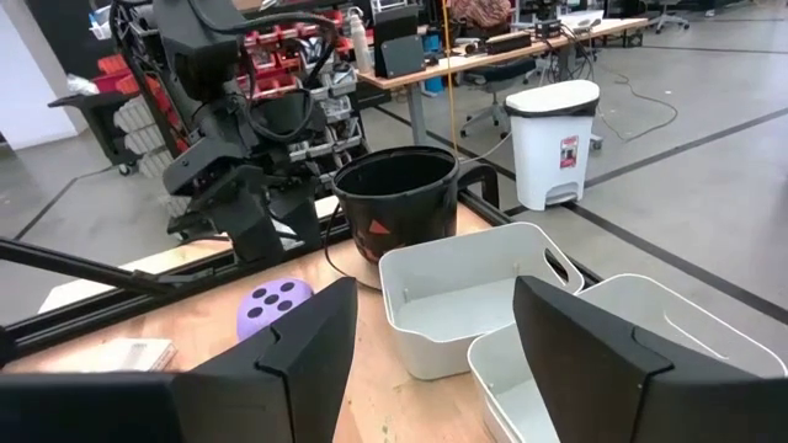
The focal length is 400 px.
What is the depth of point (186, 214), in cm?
258.5
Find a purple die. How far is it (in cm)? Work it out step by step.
Location: (277, 295)
Edge pixels: (236, 323), (301, 280)
Size in pixels = sqrt((301 - 236)^2 + (323 - 280)^2) = 78 px
Real size ≈ 8.2 cm
Depth = focal length * real size / size in pixels = 400 * 8.2 / 78 = 42.1 cm
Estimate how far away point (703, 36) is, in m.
4.986
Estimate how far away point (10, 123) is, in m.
4.370
